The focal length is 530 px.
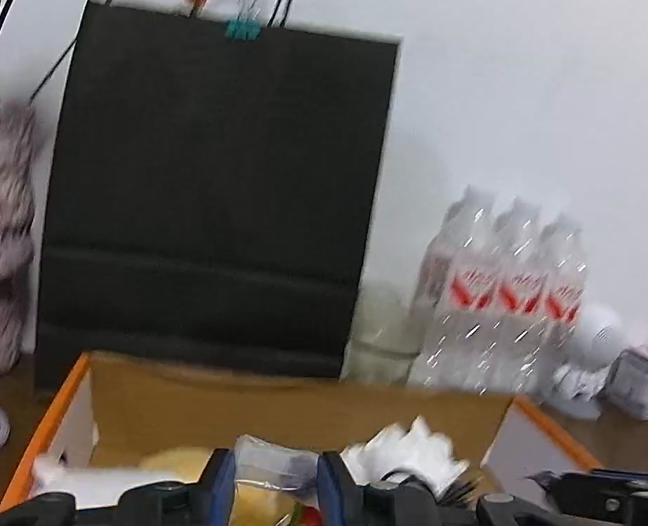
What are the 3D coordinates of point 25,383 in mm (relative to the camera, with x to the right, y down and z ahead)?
(-259, 100, 395)

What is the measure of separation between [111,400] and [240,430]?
0.09 meters

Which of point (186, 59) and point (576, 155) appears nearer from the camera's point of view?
point (186, 59)

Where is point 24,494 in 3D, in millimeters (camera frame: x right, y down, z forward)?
(-124, 93, 176)

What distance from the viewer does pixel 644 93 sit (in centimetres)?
57.7

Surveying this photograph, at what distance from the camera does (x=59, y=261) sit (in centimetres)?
36.5

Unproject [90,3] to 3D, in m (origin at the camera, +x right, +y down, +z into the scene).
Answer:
(-0.171, -0.206, 0.340)

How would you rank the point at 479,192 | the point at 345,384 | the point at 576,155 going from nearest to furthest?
the point at 345,384, the point at 479,192, the point at 576,155

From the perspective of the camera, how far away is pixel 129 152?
1.214ft

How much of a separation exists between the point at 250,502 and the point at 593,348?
492 millimetres

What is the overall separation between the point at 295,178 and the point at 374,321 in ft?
0.64

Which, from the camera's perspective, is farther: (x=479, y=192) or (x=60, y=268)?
(x=479, y=192)

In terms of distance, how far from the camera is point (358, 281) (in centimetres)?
41.4

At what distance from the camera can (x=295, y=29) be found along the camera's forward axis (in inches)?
15.19

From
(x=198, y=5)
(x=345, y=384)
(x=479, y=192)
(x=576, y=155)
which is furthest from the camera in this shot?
(x=576, y=155)

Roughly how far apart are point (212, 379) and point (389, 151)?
0.30m

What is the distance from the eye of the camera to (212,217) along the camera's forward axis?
15.47 inches

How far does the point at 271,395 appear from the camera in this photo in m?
0.35

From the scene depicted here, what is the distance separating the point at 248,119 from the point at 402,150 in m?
0.20

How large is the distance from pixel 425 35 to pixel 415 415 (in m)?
0.38

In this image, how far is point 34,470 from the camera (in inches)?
7.26

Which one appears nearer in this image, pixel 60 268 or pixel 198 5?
pixel 60 268

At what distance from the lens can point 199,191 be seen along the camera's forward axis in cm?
38.8
